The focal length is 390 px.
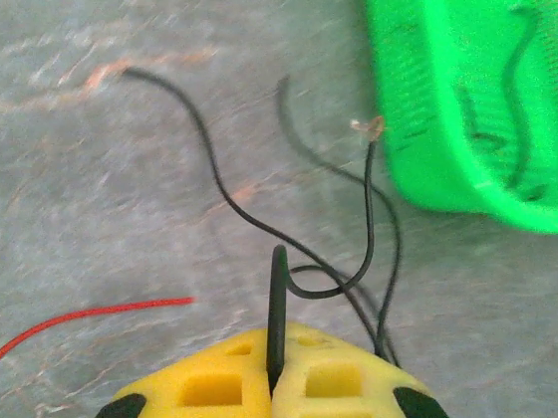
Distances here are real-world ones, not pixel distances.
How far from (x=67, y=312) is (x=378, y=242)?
0.20 metres

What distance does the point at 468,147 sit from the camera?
19.9cm

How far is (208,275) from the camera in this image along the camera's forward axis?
0.23 metres

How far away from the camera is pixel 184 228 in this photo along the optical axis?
23.3cm

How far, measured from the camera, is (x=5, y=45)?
21.9 cm

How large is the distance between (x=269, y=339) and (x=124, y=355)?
0.16m

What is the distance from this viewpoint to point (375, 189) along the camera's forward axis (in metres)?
0.29

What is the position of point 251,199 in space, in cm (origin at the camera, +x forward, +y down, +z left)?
(25.3, -0.6, 1.8)

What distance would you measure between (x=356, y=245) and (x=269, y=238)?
6.4 cm

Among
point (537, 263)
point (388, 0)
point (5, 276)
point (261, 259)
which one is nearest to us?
point (5, 276)

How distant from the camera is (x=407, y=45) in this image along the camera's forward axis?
0.818 ft

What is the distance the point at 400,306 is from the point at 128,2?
0.907ft

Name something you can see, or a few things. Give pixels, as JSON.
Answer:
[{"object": "black cable", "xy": [277, 289]}]

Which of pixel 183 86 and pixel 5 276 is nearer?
pixel 5 276

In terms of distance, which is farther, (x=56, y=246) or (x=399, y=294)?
(x=399, y=294)

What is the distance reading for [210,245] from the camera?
0.776ft

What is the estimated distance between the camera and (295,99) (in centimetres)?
28.4

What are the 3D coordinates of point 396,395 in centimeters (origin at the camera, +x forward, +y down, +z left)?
(6.1, 2.9, -1.8)
